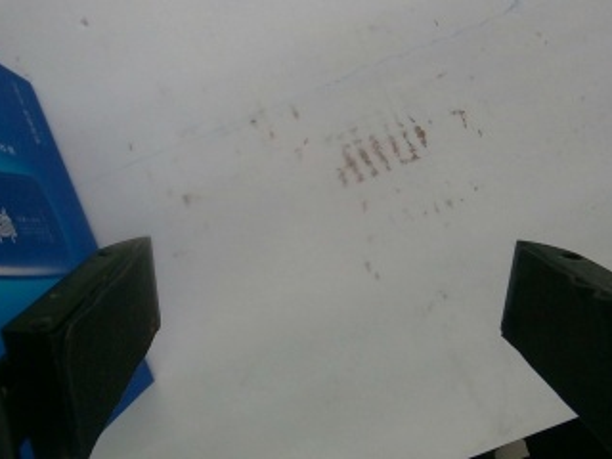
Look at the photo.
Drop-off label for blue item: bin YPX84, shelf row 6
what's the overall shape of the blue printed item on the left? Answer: Rectangular
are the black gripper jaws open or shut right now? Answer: Open, nothing between them
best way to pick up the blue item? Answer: Grip its edges gently, don't crush it
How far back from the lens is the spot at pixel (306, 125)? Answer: 30.9 cm.
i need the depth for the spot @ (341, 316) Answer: 30.8 cm.
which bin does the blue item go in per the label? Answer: Bin YPX84
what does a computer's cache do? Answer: It keeps frequently used data close at hand so it can be accessed faster.
